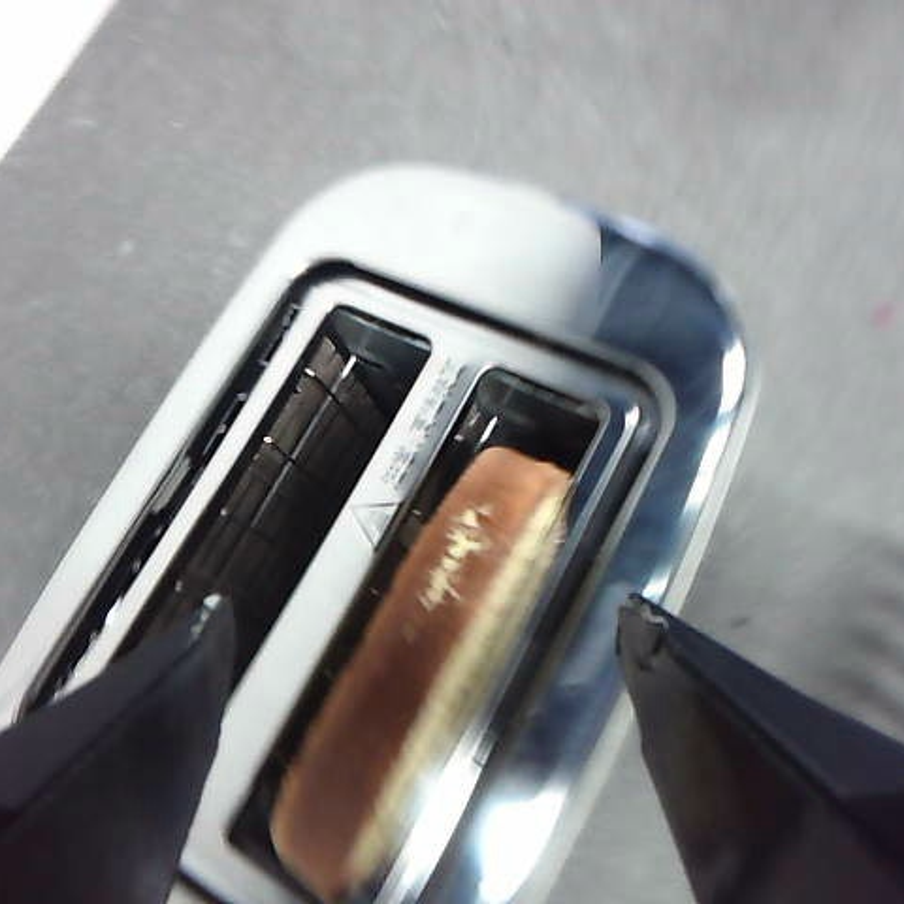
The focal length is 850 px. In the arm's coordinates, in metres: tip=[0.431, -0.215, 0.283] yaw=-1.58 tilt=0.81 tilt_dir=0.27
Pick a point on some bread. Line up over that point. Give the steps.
Bread: at (434, 660)
Where the gripper would land: (521, 695)
Gap right in the picture: about -0.012 m
Gap up in the picture: about 0.002 m
Picture right, in the arm's axes = (cos(yaw), sin(yaw)) = (cos(-1.58), sin(-1.58)) = (-0.009, -1.000)
Picture up, in the arm's axes = (-sin(yaw), cos(yaw)) = (1.000, -0.009)
Move = gap right * picture right + gap up * picture up = -0.012 * (-0.009, -1.000) + 0.002 * (1.000, -0.009) = (0.002, 0.012) m
Target = tip + move = (0.431, -0.215) + (0.002, 0.012) = (0.433, -0.203) m
Length of the move = sqrt(0.002^2 + 0.012^2) = 0.012 m
Lined up before moving (within 0.02 m)? 0.012 < 0.02, so yes
